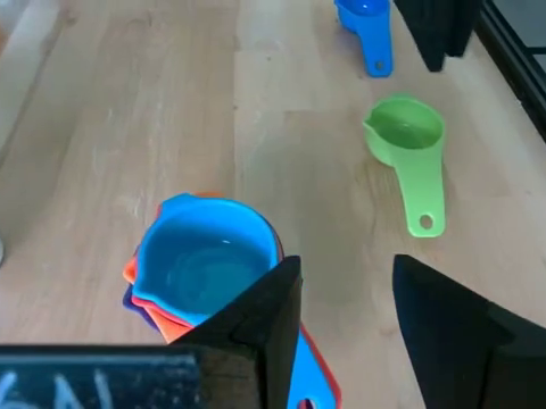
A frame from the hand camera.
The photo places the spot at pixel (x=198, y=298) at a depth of 20.5 centimeters.
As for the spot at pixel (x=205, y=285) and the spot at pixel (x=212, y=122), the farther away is the spot at pixel (x=212, y=122).
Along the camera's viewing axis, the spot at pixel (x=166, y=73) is 38.8 centimeters out.
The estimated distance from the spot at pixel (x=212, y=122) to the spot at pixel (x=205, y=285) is 18.3 centimeters.
